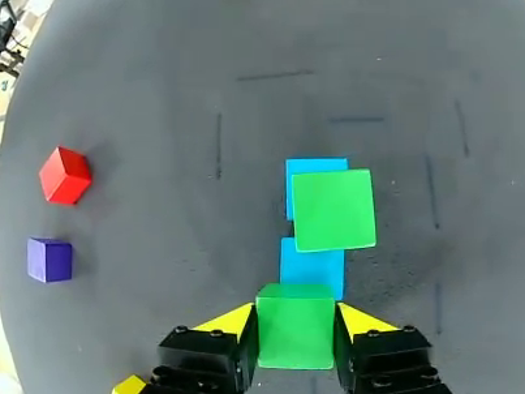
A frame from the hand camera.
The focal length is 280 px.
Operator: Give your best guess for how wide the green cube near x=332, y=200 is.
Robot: Approximately 2.9 cm.
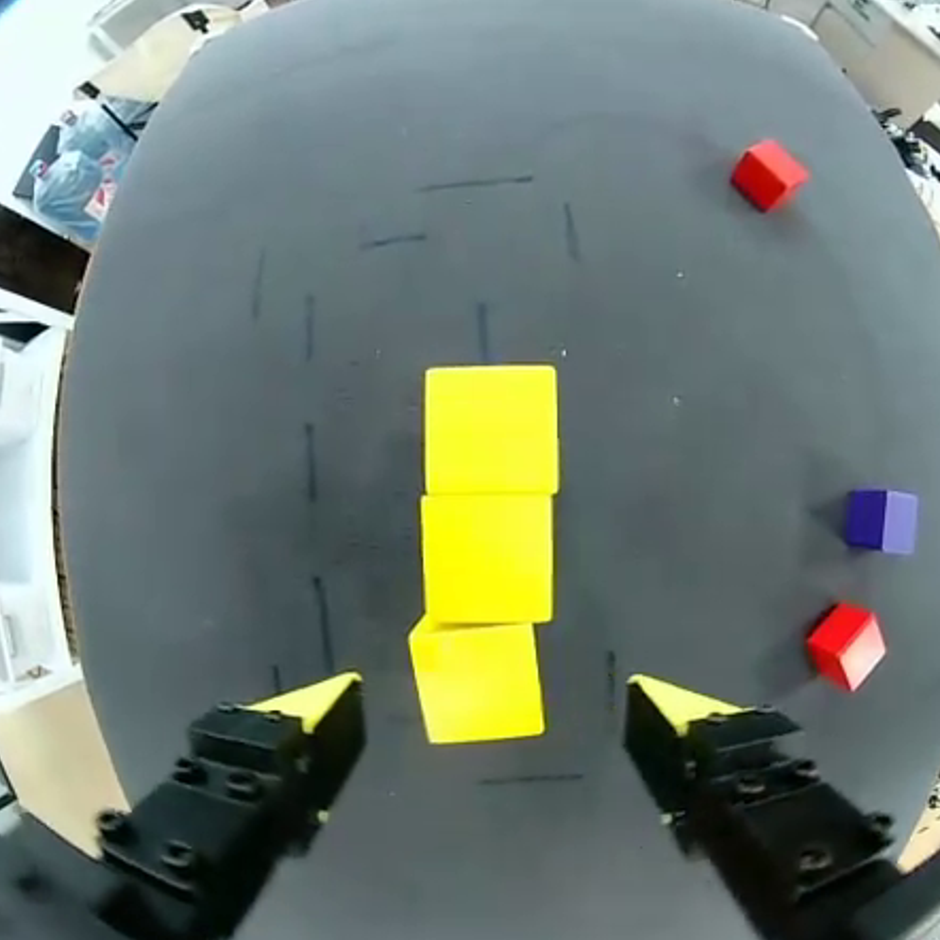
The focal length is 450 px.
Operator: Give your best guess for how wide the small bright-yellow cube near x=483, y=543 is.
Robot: Approximately 2.9 cm.
